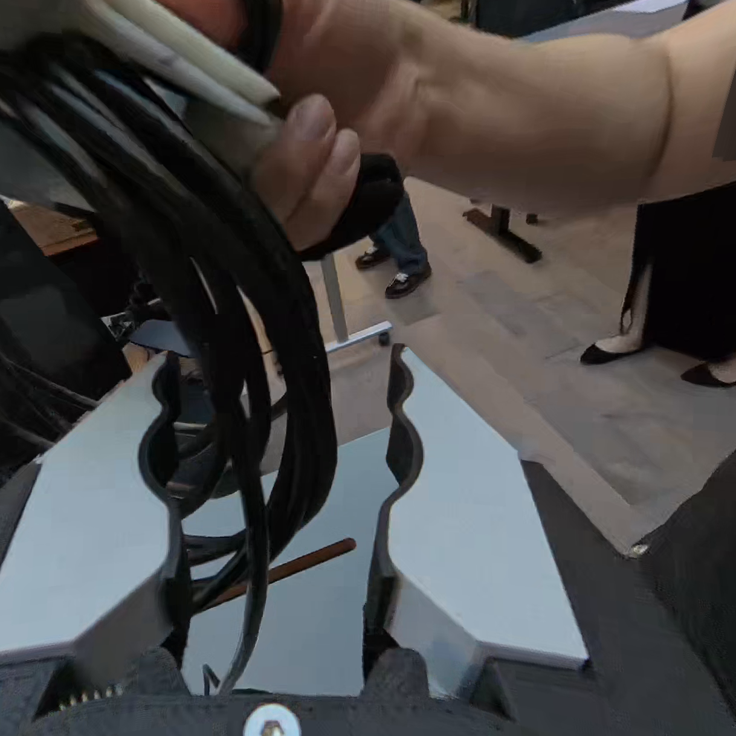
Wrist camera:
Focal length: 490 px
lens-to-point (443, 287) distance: 2.37 m.
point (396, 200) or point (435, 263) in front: Point (396, 200).
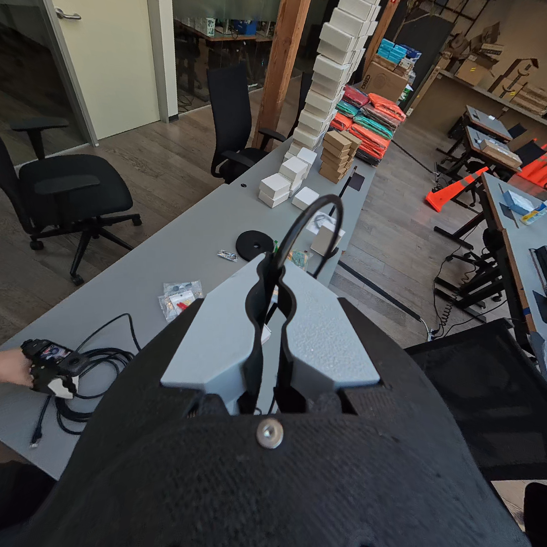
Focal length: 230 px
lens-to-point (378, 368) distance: 0.07 m.
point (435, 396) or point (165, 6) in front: Point (435, 396).
